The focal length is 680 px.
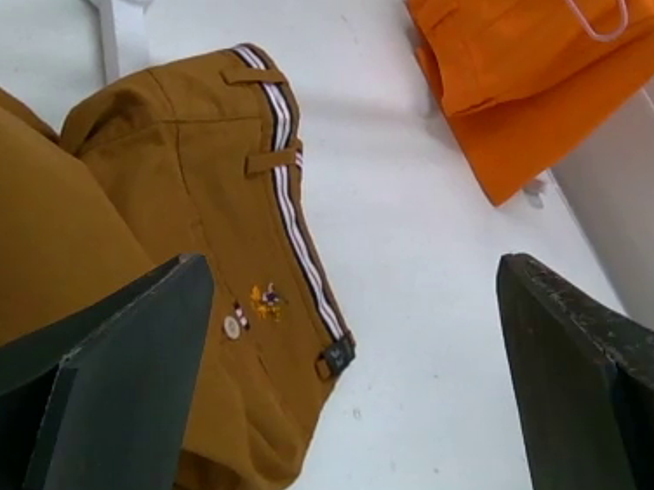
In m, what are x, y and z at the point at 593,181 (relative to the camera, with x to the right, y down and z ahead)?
(0.366, -0.086, 0.906)

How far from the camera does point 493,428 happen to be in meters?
0.603

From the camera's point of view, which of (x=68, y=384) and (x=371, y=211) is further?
(x=371, y=211)

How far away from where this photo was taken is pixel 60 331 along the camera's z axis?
0.103m

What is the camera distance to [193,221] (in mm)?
426

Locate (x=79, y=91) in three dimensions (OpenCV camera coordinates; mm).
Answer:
(-184, -115, 511)

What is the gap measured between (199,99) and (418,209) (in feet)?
1.019

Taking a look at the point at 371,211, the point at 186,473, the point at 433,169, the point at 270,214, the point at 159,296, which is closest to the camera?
the point at 159,296

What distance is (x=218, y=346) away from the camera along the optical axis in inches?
15.71

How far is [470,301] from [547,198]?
262 mm

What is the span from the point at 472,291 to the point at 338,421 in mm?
230

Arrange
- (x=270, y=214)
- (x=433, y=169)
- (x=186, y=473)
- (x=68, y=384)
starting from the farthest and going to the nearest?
(x=433, y=169)
(x=270, y=214)
(x=186, y=473)
(x=68, y=384)

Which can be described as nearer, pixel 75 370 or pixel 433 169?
pixel 75 370

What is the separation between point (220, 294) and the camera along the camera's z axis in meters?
0.431

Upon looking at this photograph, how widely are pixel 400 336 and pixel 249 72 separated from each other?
258 millimetres

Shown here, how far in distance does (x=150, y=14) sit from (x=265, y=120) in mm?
200

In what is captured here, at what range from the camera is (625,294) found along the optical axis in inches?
35.11

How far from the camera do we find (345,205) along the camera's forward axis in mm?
624

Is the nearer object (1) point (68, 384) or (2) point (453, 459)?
(1) point (68, 384)

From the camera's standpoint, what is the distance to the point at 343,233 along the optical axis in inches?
23.82

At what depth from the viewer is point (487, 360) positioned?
2.099 feet

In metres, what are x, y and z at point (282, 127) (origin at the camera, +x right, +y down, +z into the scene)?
(-0.031, -0.084, 0.483)

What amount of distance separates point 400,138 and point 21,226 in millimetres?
490
